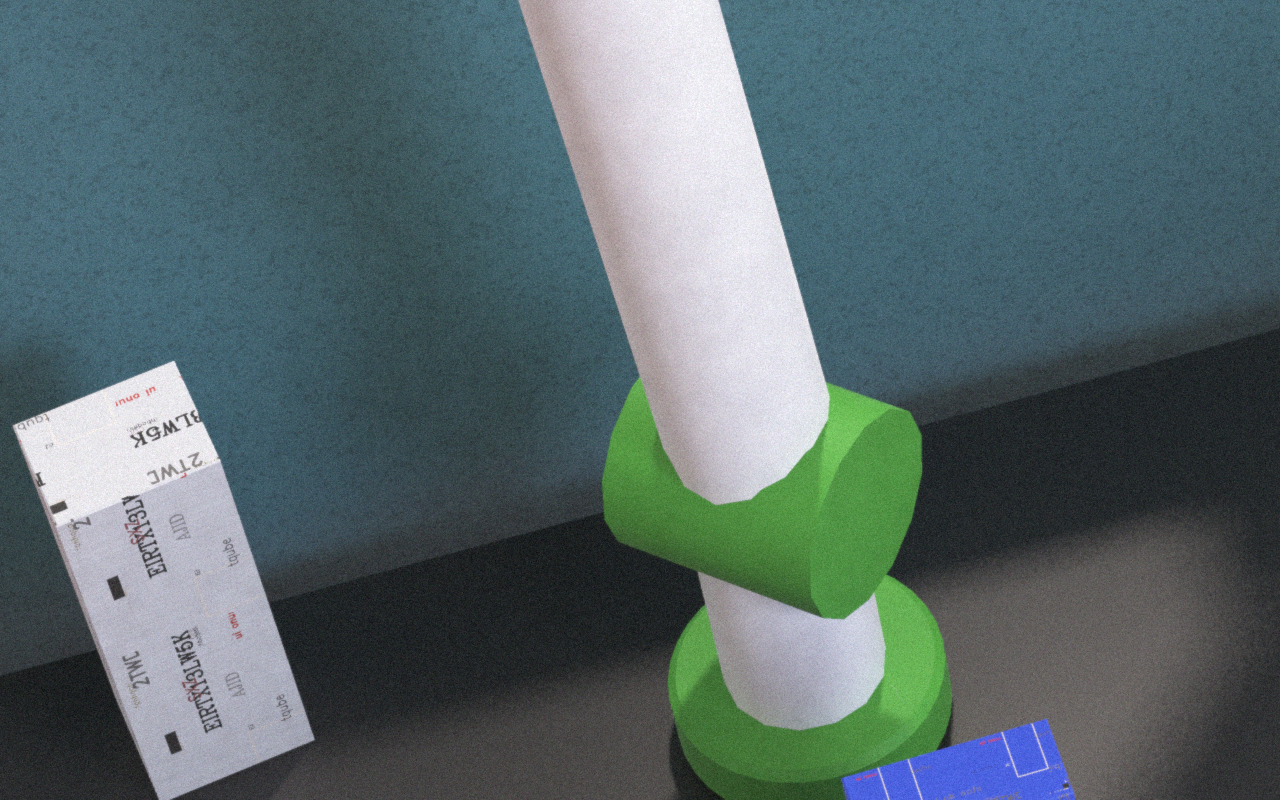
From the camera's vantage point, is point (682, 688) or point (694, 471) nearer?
point (694, 471)

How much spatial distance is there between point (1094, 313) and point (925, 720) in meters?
0.280

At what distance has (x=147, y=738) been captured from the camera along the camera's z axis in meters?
2.472

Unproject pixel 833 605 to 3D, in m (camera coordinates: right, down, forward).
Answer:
(0.081, 0.086, 2.335)

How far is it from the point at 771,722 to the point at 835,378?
9.52 inches

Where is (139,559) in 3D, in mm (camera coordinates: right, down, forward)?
(-215, 68, 2390)

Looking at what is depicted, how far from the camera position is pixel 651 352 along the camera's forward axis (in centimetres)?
224.5

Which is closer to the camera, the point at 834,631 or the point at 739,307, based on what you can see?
the point at 739,307

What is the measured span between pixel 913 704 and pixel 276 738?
293mm

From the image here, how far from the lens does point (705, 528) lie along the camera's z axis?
232.5 cm

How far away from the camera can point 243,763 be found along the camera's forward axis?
2.508 meters

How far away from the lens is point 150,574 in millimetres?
2399

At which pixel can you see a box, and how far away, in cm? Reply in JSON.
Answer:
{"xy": [165, 580], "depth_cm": 240.6}

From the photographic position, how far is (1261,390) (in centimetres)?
256.1

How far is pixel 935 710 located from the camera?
243.9 cm

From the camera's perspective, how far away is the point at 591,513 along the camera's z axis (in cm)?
265.3

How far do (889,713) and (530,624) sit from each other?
7.72 inches

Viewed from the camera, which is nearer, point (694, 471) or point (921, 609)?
point (694, 471)
